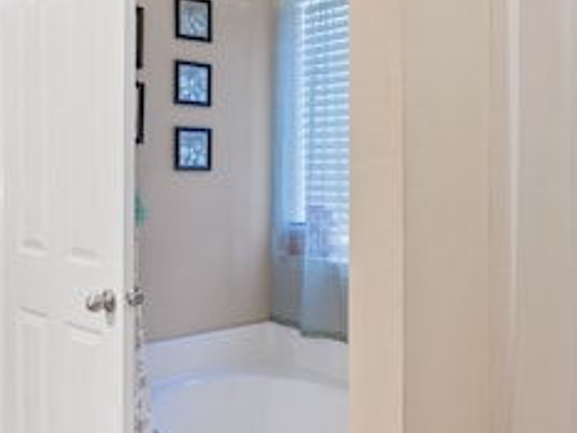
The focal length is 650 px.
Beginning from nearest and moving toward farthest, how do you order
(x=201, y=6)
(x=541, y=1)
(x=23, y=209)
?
(x=541, y=1), (x=23, y=209), (x=201, y=6)

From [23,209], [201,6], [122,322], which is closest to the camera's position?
[122,322]

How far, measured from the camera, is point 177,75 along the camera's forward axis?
2.66m

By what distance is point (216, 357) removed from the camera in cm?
282

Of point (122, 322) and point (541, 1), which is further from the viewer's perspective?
point (122, 322)

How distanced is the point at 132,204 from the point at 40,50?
28.0 inches

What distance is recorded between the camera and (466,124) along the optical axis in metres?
1.15

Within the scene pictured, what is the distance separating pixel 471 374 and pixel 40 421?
4.93ft

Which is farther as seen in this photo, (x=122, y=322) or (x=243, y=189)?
(x=243, y=189)

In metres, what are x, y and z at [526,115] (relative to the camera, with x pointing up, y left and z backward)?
(0.19, -0.42, -1.16)

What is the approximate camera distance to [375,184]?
3.52ft

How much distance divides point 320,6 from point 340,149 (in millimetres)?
624

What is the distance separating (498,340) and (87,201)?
120 centimetres

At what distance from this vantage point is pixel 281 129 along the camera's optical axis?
2.85 meters

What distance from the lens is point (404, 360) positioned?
3.49 feet

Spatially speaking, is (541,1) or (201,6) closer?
(541,1)

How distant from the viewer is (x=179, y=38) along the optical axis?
2.65 metres

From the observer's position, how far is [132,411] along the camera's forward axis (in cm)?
180

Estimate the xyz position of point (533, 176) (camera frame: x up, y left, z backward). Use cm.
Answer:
(7, -43, -116)

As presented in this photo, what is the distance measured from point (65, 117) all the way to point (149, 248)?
2.66ft

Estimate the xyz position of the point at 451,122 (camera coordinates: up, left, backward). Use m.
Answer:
(0.17, -0.28, -1.11)

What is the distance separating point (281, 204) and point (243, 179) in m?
0.20

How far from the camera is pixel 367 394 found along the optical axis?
44.0 inches
